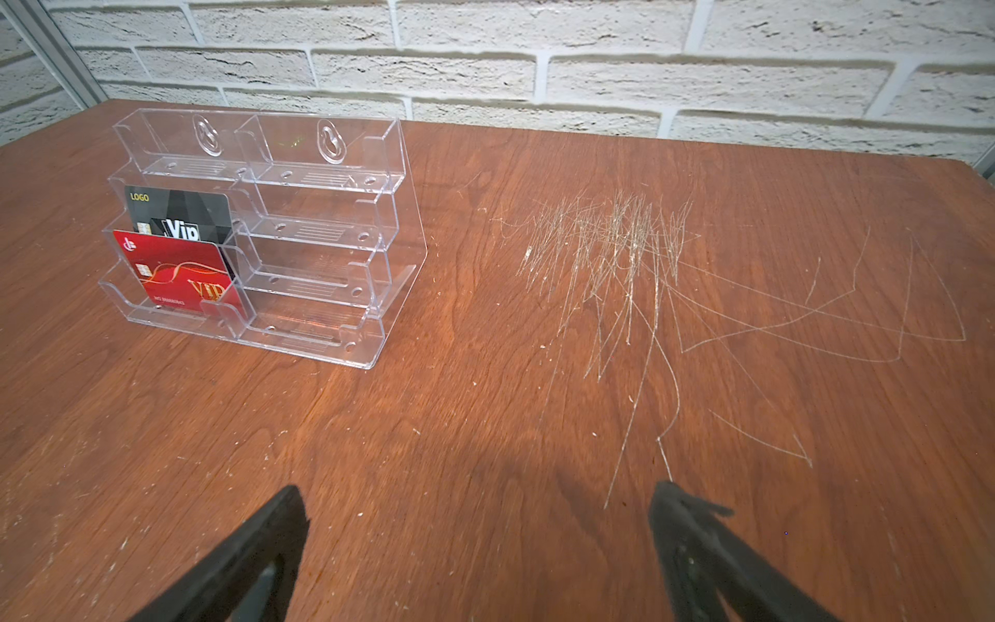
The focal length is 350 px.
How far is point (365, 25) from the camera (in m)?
0.384
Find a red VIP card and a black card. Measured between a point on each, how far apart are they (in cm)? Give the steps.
Red VIP card: pixel (181, 270), depth ≈ 22.7 cm
Black card: pixel (181, 214), depth ≈ 21.5 cm
Gap in the image plane ≈ 3.3 cm
Depth gap = 22.7 - 21.5 = 1.2 cm
Distance = √(gap in the image plane² + depth gap²) = √(3.3² + 1.2²) = 3.5 cm
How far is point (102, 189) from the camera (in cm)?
39.3
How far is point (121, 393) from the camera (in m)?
0.214
